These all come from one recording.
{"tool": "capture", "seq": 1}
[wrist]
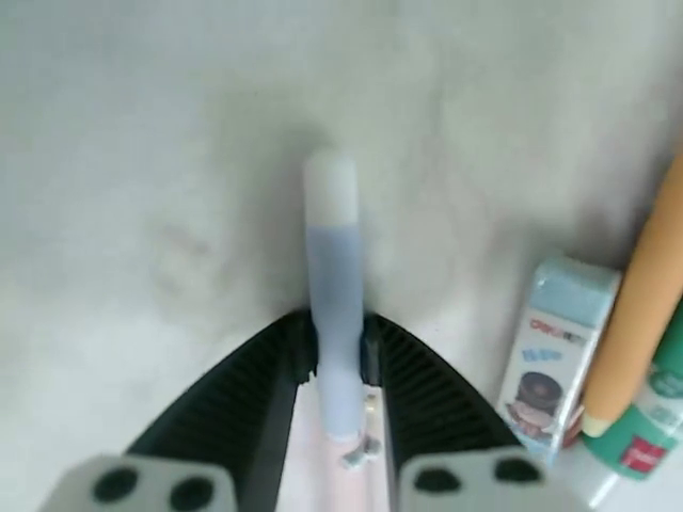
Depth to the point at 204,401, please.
About 9.6 cm.

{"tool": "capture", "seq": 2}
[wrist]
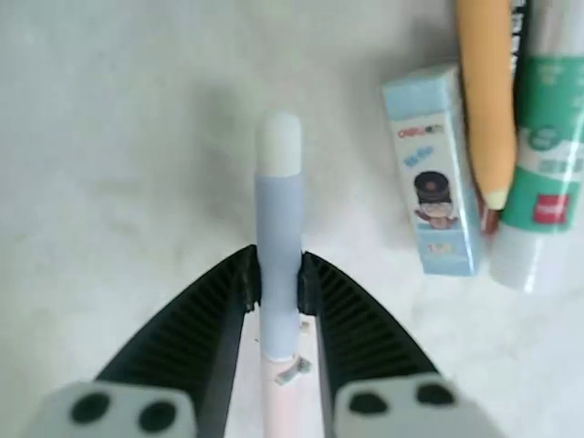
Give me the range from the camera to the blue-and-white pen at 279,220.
About 12.8 cm.

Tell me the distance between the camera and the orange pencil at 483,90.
About 13.8 cm.

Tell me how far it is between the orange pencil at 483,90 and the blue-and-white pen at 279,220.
About 8.1 cm.

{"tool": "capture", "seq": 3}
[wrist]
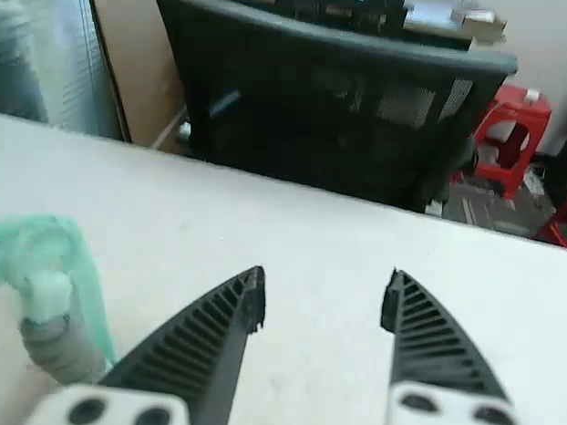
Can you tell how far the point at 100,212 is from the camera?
About 46.0 cm.

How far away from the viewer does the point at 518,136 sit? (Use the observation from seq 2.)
About 14.8 cm.

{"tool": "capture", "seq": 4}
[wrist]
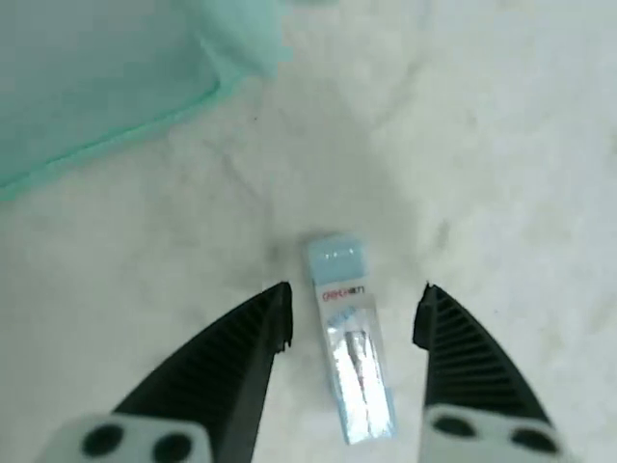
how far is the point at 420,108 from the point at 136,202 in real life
About 10.2 cm.

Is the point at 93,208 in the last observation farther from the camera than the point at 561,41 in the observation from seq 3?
No.

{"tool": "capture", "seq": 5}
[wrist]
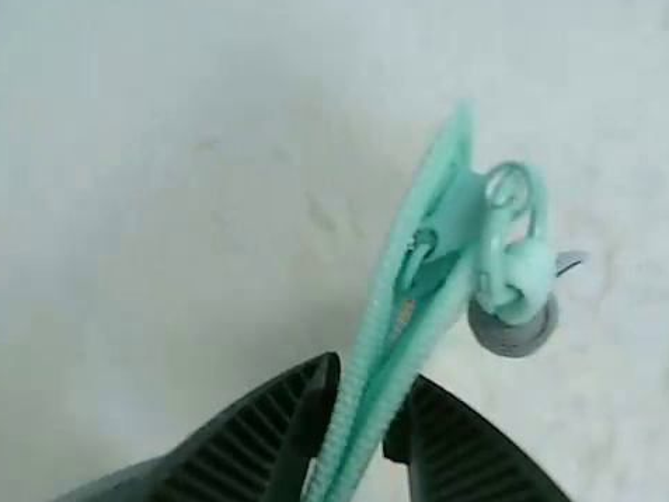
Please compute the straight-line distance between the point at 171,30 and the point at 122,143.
About 7.0 cm.

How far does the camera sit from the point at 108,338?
About 34.9 cm.

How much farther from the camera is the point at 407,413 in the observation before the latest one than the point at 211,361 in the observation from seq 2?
7.7 cm.

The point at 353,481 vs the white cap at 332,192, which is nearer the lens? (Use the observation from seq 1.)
The white cap at 332,192.

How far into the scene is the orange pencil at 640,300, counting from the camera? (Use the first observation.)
About 13.4 cm.

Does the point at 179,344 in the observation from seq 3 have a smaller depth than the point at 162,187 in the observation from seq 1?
Yes.

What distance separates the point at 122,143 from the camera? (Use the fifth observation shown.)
About 36.8 cm.

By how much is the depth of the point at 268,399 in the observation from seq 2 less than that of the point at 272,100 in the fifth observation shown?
19.7 cm.

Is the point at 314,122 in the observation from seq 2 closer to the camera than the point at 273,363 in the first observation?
No.

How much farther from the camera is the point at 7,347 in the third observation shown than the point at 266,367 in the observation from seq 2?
19.2 cm.

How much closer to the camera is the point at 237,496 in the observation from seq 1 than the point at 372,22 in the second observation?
7.1 cm.

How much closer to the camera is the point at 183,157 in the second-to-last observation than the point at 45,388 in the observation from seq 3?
17.7 cm.

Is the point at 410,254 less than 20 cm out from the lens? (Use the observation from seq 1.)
Yes.

